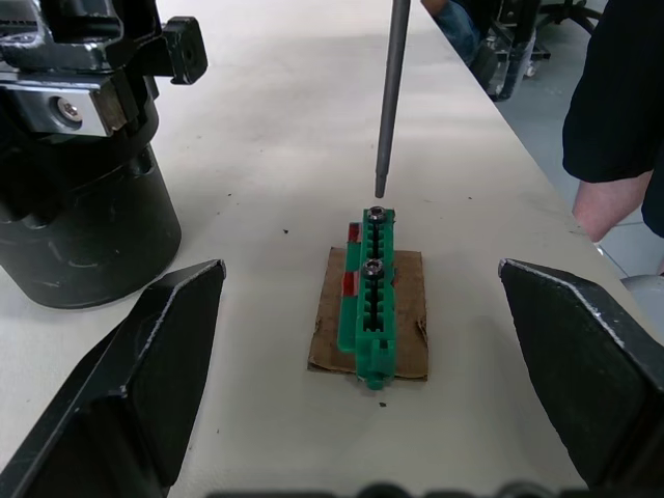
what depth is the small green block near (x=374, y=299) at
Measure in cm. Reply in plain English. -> The small green block near (x=374, y=299) has a depth from the camera of 9.7 centimetres.
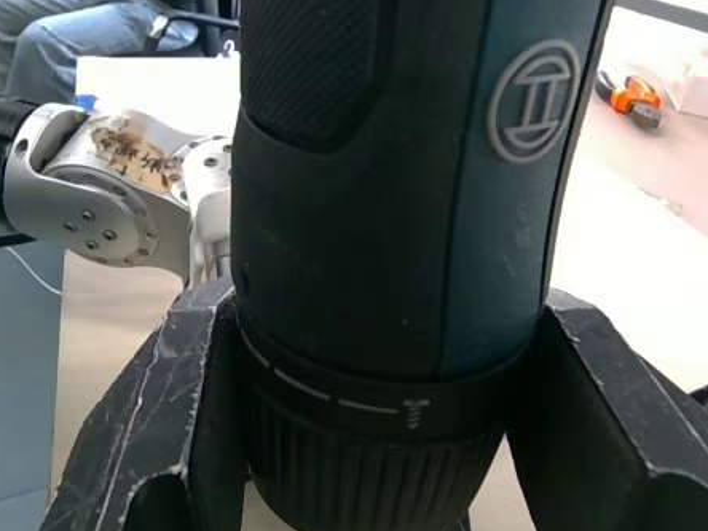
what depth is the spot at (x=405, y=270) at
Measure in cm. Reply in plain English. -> The spot at (x=405, y=270) has a depth from the camera of 6.2 centimetres.
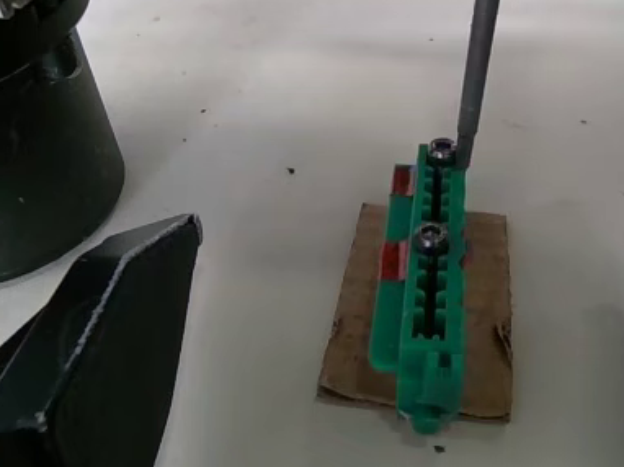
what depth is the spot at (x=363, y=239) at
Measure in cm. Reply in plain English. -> The spot at (x=363, y=239) has a depth from the camera of 11.5 centimetres.
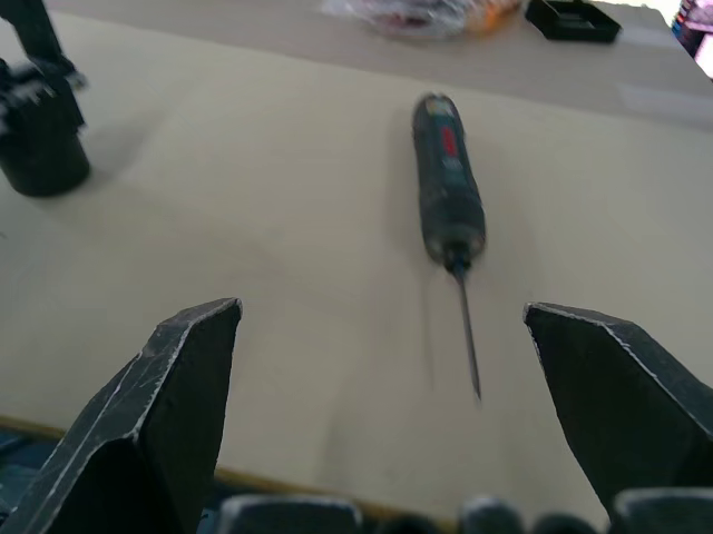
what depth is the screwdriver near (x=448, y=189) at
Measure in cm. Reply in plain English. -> The screwdriver near (x=448, y=189) has a depth from the camera of 26.6 centimetres.
